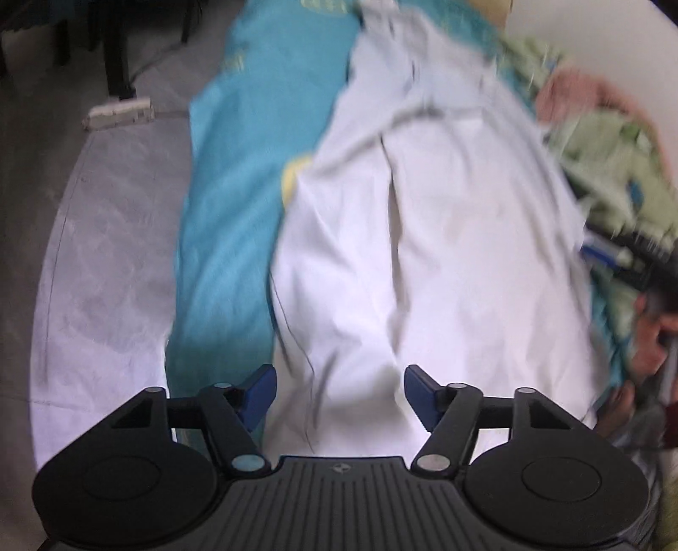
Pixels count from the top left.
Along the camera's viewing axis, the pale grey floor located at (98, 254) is 474 mm out.
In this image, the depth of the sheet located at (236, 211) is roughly 206 mm.
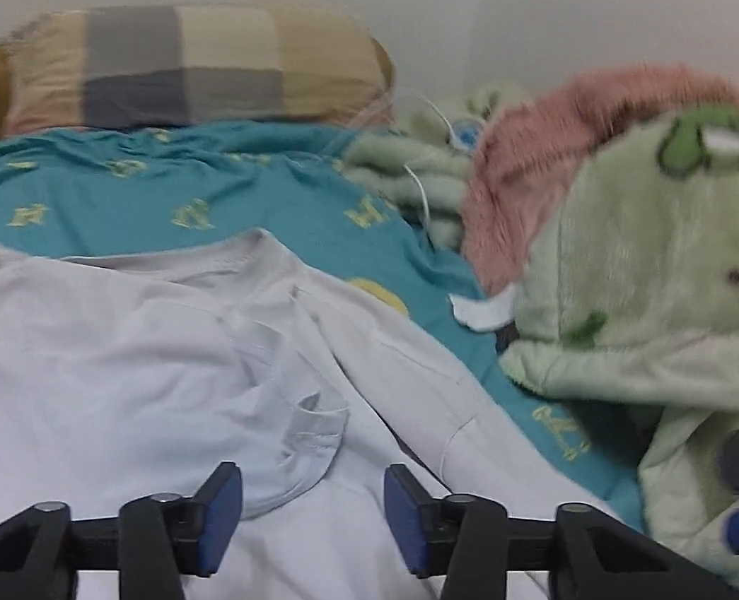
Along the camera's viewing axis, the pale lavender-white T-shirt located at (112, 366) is 264 mm out.
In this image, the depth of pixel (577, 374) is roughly 357 mm.
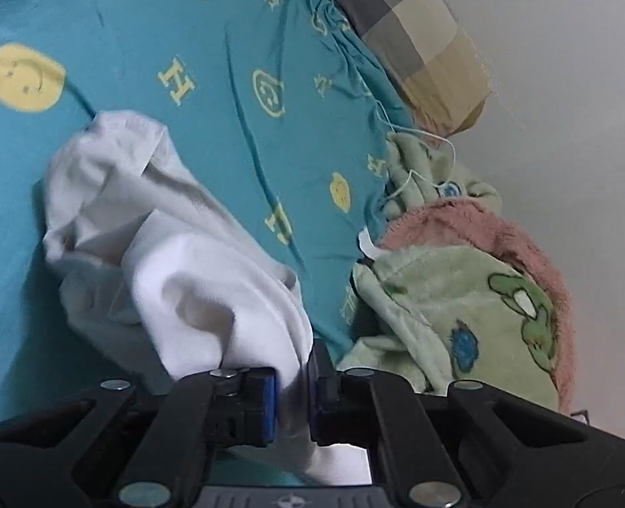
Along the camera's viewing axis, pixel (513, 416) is 87 mm out.
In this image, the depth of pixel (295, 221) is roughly 641 mm.
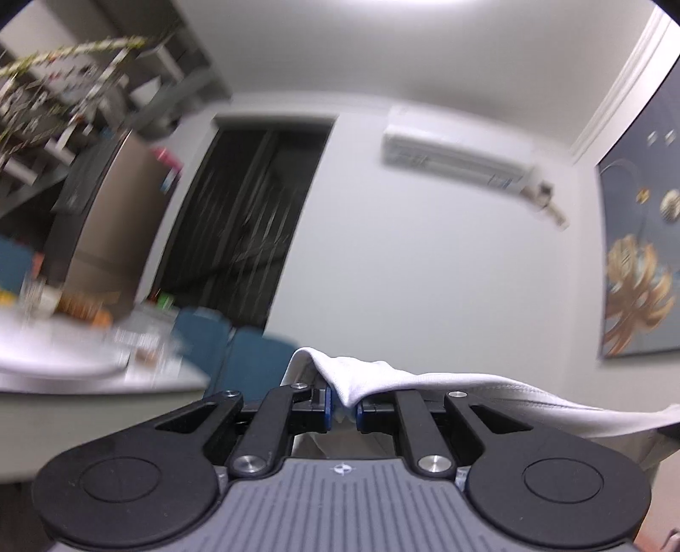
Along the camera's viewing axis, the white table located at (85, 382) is 426 mm out.
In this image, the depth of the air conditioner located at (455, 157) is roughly 1491 mm.
